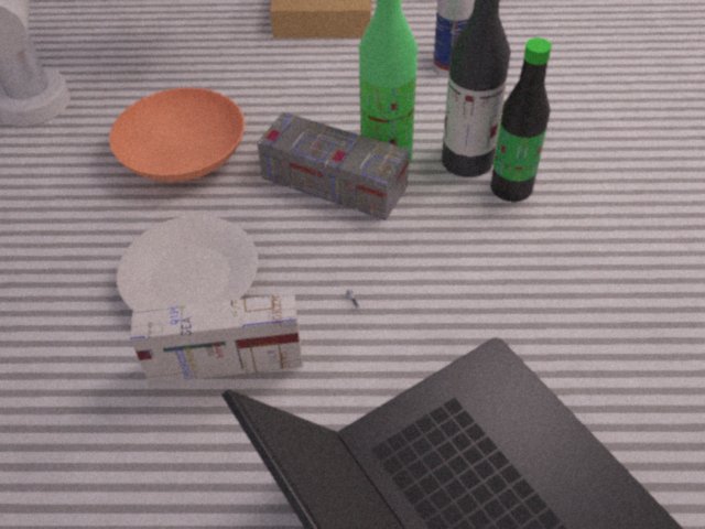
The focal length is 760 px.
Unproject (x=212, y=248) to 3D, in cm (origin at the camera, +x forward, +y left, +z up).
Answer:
(100.0, 18.5, 2.1)

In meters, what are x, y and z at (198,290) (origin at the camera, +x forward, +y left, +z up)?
(0.955, 0.194, -0.033)

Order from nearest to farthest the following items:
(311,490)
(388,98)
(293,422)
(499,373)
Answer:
1. (311,490)
2. (293,422)
3. (499,373)
4. (388,98)

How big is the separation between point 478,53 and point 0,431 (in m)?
0.709

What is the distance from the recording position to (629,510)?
0.752 metres

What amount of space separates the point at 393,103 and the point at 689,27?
647 mm

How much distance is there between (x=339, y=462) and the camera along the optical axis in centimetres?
73.7

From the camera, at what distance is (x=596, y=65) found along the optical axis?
124.7cm

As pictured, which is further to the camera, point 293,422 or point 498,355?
point 498,355

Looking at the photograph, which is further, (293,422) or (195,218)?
(195,218)

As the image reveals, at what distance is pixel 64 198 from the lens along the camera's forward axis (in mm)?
1073

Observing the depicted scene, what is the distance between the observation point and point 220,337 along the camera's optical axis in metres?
0.820

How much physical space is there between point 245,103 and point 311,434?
0.647m

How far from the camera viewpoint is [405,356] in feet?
2.918

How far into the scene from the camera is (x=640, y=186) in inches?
41.82

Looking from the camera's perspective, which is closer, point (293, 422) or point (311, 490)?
point (311, 490)

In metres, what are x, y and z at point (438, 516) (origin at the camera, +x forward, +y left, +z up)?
(0.752, -0.086, -0.250)

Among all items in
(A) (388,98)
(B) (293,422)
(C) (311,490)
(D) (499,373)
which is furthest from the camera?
(A) (388,98)

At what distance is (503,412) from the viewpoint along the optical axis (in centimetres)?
82.6

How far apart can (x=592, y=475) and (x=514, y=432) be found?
8.7 centimetres

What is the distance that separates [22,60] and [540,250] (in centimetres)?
79.8

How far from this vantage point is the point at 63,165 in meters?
1.118

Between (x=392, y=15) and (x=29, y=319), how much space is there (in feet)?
1.910
